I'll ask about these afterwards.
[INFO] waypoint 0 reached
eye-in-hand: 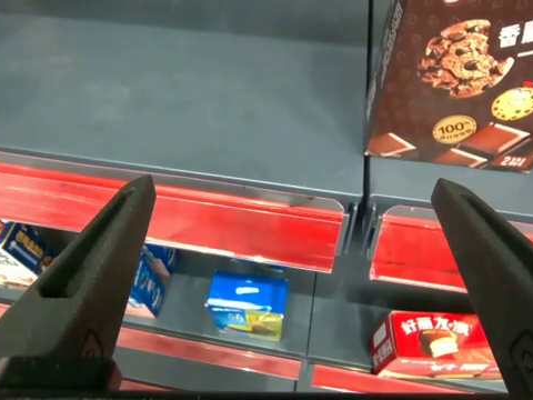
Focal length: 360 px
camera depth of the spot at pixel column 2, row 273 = 55 centimetres
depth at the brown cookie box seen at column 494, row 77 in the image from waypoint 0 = 16 centimetres
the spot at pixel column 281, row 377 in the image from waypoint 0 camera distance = 57 centimetres
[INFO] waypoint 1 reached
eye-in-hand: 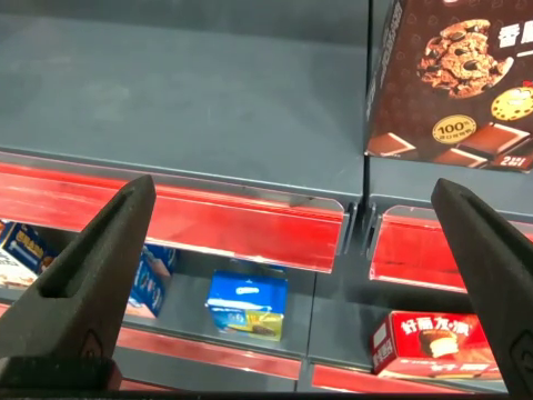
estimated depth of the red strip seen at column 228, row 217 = 21 centimetres
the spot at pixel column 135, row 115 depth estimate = 23 centimetres
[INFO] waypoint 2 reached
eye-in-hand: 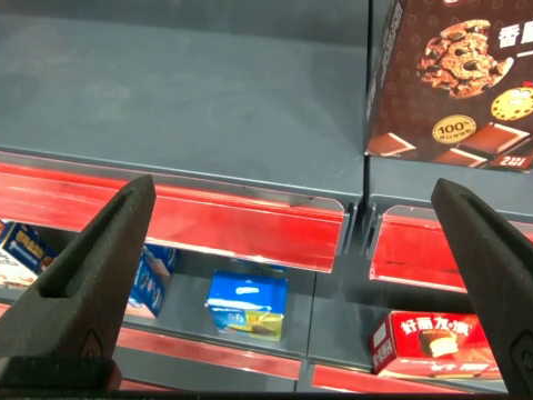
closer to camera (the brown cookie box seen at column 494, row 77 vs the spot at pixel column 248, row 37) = the brown cookie box seen at column 494, row 77
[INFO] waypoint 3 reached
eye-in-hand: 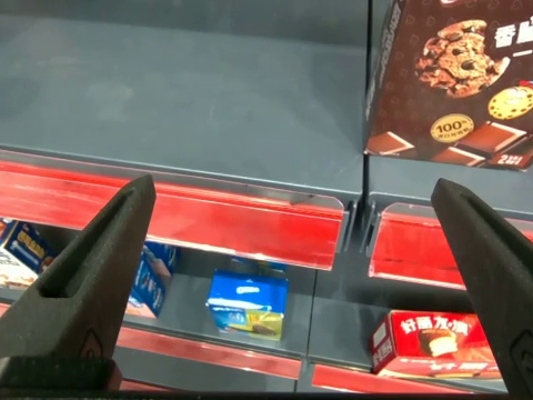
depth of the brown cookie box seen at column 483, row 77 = 16 centimetres
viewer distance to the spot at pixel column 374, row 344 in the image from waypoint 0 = 51 centimetres
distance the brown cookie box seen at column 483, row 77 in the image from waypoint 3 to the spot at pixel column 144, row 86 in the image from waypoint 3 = 21 centimetres
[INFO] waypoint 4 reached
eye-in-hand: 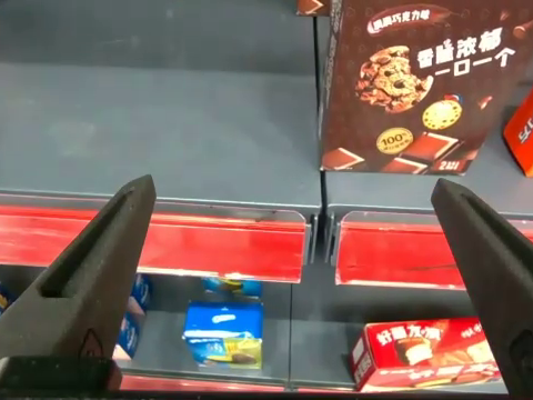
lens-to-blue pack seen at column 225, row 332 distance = 45 centimetres
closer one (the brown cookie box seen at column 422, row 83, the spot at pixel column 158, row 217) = the brown cookie box seen at column 422, row 83
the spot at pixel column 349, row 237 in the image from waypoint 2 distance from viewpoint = 21 centimetres
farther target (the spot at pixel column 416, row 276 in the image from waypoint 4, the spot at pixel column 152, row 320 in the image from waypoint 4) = the spot at pixel column 152, row 320 in the image from waypoint 4
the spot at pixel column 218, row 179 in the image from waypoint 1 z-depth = 21 centimetres
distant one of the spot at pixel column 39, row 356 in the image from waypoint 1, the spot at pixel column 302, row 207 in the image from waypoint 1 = the spot at pixel column 302, row 207 in the image from waypoint 1
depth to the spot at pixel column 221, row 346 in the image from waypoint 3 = 55 centimetres
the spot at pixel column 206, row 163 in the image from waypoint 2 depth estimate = 21 centimetres
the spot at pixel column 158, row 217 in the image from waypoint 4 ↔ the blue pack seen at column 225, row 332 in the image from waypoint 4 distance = 28 centimetres
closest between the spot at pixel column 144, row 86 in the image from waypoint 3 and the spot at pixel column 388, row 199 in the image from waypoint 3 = the spot at pixel column 388, row 199 in the image from waypoint 3
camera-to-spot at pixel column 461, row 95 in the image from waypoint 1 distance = 17 centimetres
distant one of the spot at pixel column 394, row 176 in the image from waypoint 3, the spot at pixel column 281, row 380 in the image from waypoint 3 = the spot at pixel column 281, row 380 in the image from waypoint 3
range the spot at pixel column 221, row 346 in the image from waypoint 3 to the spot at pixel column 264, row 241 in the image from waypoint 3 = 39 centimetres
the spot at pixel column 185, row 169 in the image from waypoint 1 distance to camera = 21 centimetres
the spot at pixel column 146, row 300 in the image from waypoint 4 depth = 60 centimetres
